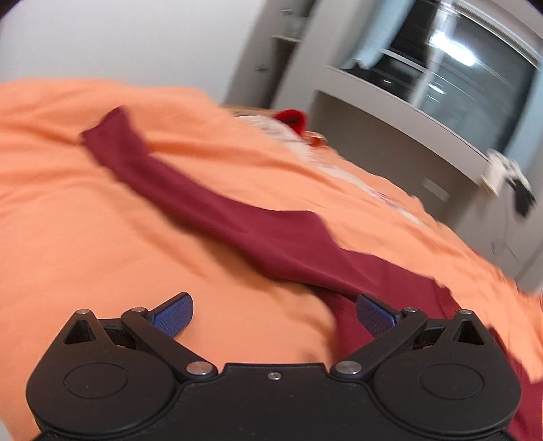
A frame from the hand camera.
Input: What's the difference between how far pixel x=393, y=112 is and how far the dark red sweater at x=288, y=237 is from the camera?
A: 113.8 cm
B: 178.0 cm
Output: A
Input: What is the range offset of pixel x=262, y=279 behind pixel x=169, y=308?
A: 3.0 cm
B: 7.3 cm
C: 4.7 cm
D: 11.5 cm
Output: D
Input: Looking at this photo, what's the depth of pixel x=132, y=179?
A: 7.3 cm
B: 16.4 cm
C: 10.9 cm
D: 24.6 cm
Output: D
Input: Pick the nearer of pixel x=66, y=196 and pixel x=302, y=169.
A: pixel x=302, y=169
B: pixel x=66, y=196
Output: B
